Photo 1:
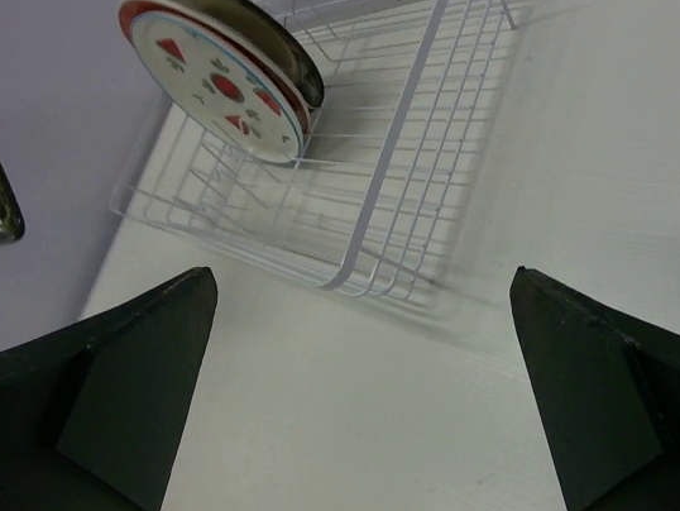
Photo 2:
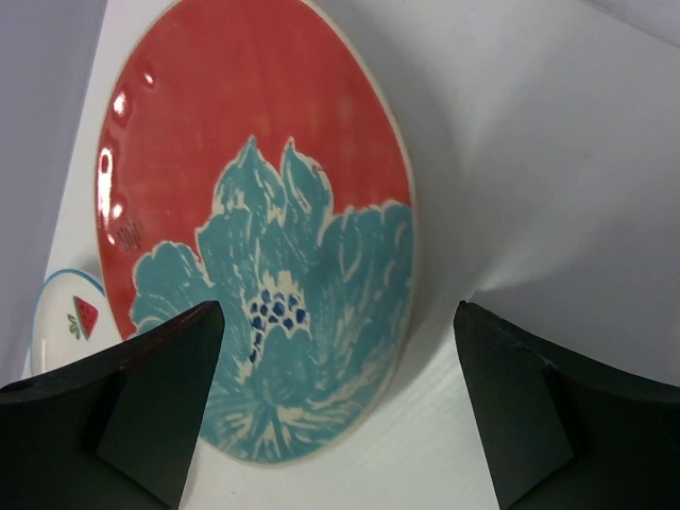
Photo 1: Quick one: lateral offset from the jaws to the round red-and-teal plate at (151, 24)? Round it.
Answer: Maybe 20 cm to the left.
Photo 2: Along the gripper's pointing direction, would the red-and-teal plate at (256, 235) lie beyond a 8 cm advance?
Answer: no
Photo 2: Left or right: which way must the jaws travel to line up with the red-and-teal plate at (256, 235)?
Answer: Looks like left.
